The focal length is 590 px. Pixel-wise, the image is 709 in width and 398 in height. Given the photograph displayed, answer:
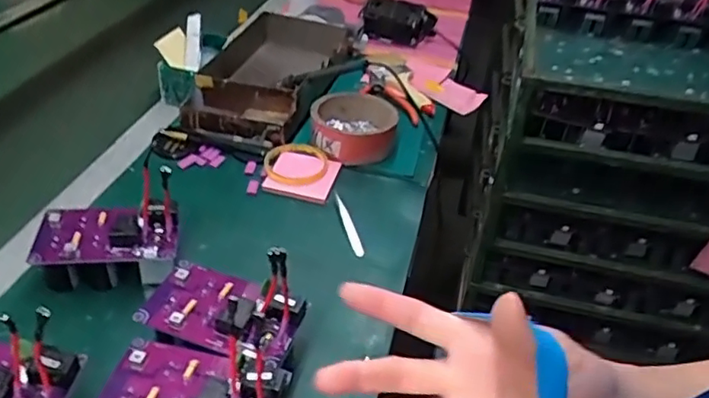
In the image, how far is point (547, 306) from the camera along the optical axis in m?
1.25

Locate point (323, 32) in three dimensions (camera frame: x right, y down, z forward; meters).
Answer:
(-0.056, -0.294, 1.053)

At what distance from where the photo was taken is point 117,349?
21.42 inches

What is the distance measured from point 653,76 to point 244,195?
749mm

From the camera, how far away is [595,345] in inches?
50.94

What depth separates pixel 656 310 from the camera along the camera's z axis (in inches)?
48.16

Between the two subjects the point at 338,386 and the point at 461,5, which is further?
the point at 461,5

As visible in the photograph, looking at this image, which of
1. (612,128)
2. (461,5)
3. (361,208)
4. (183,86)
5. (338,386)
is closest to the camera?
(338,386)

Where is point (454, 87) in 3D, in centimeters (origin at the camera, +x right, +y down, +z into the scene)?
(17.0, -18.9, 102.1)

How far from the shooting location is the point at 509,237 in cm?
120.7

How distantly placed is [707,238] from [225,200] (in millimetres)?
894

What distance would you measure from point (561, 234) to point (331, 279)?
2.184 ft

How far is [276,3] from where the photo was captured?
3.823 feet

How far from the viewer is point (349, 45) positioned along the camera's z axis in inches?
42.07

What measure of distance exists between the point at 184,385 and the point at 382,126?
0.51m

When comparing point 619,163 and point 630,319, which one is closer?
point 619,163

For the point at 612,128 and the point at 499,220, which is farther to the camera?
the point at 499,220

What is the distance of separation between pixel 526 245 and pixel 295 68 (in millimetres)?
580

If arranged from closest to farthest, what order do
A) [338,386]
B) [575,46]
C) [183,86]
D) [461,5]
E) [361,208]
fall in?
[338,386], [361,208], [183,86], [575,46], [461,5]

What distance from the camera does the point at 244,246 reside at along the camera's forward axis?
68.7 centimetres

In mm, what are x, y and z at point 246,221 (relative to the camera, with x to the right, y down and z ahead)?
(-132, 28, 720)

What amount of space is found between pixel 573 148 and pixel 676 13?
1.304 ft

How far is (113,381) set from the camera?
1.526 ft
